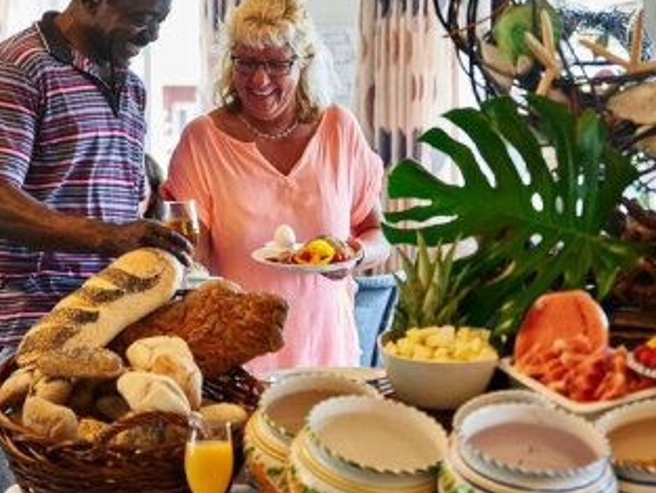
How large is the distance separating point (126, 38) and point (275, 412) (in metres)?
1.02

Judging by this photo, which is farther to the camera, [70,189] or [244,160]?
[244,160]

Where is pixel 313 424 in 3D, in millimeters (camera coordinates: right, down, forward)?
(-17, 210, 1794)

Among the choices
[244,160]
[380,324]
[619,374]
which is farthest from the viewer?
[380,324]

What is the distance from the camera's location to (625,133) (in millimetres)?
2231

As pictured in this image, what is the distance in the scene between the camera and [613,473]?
169 centimetres

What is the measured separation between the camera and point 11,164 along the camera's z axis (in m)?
2.67

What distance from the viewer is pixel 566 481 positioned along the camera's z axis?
64.1 inches

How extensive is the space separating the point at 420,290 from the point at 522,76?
0.38 m

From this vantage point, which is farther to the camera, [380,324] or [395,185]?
[380,324]

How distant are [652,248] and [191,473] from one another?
73 cm

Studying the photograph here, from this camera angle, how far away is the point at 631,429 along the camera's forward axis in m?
1.82

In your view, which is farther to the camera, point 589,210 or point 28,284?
point 28,284

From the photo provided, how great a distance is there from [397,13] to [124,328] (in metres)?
6.30

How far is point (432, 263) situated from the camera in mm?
2163

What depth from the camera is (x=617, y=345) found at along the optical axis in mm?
2057

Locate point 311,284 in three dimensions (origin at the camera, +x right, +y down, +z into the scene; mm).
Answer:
(-36, 81, 3295)

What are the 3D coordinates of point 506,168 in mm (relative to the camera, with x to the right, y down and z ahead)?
(255, -111, 2211)

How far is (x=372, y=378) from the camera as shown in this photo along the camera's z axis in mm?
2191

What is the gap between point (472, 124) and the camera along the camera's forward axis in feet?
7.37

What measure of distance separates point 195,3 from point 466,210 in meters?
8.21

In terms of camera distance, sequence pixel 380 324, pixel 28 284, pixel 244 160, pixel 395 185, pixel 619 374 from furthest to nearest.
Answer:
pixel 380 324 → pixel 244 160 → pixel 28 284 → pixel 395 185 → pixel 619 374

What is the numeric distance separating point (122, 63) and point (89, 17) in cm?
13
